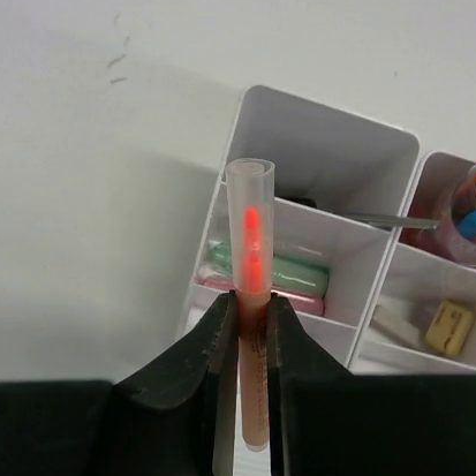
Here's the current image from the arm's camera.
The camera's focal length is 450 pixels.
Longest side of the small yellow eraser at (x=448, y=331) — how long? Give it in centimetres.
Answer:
3.3
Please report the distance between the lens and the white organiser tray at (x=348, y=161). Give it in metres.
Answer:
0.270
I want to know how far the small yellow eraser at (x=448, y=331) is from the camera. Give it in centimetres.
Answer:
30.3
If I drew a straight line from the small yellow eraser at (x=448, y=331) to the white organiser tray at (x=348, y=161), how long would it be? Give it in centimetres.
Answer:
13.4
